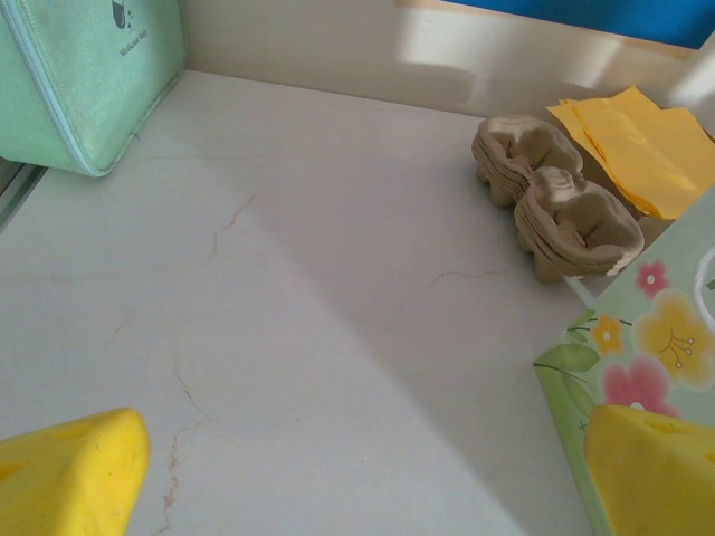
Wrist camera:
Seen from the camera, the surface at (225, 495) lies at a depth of 28.9 cm.
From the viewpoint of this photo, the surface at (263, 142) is 51.4 cm away.
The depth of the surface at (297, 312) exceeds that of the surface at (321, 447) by 6.5 cm.
